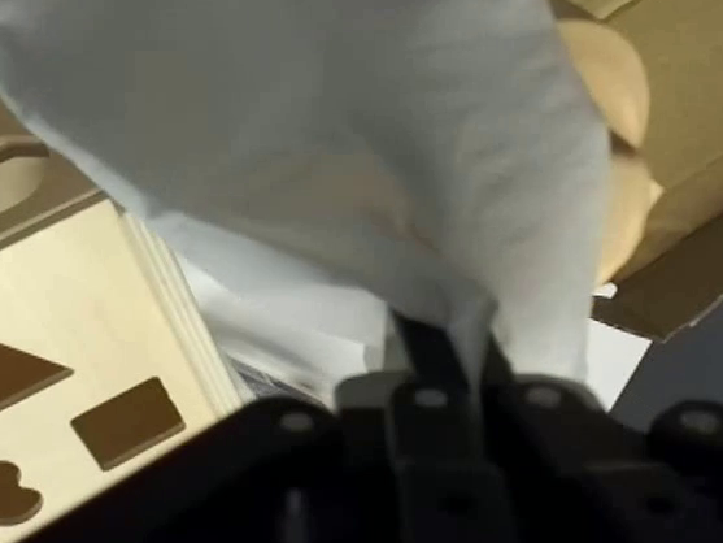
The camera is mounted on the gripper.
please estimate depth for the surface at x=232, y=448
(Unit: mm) It's about 113 mm away.
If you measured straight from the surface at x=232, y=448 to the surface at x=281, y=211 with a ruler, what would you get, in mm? roughly 59 mm
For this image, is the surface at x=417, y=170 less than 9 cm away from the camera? No
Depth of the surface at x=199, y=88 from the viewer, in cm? 17.1 cm or so.
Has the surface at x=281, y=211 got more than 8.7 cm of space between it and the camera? Yes
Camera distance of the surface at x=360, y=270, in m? It's 0.160 m away.
